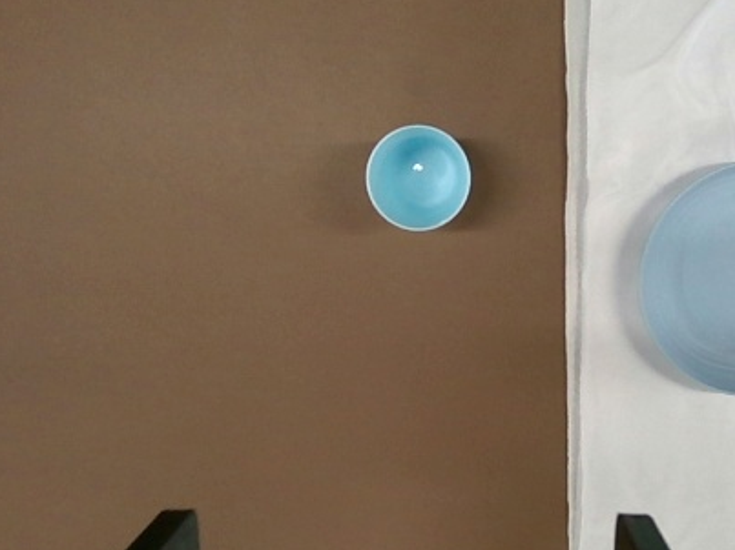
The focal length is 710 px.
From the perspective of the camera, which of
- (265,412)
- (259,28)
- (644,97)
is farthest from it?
(265,412)

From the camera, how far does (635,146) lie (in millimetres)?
568

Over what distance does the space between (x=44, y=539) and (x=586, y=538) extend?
1.657 feet

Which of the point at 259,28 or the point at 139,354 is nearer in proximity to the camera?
the point at 259,28

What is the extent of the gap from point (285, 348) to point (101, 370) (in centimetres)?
16.9

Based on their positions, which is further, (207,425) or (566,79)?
(207,425)

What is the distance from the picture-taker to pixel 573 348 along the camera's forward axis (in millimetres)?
601

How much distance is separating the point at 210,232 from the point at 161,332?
10.1 centimetres

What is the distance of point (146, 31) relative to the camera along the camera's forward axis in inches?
24.18

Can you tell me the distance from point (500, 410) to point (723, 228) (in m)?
0.25

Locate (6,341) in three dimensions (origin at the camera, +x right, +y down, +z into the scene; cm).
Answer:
(-32.1, 6.0, 67.0)

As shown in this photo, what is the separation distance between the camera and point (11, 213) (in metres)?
0.65

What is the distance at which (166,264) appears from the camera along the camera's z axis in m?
0.64

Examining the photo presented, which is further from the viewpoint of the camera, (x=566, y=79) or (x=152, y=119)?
(x=152, y=119)

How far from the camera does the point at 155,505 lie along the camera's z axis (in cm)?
67.4

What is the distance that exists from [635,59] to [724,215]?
0.491 ft

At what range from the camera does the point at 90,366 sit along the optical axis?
66.3 centimetres

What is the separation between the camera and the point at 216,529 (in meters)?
0.67

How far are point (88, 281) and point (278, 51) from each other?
0.26m

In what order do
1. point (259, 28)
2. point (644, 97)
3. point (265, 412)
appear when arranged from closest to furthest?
point (644, 97) < point (259, 28) < point (265, 412)

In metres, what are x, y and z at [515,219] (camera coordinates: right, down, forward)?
(0.126, -0.047, 0.593)

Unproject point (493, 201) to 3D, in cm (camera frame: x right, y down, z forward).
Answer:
(10.7, -6.3, 59.4)

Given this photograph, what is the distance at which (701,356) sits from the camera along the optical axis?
1.882ft
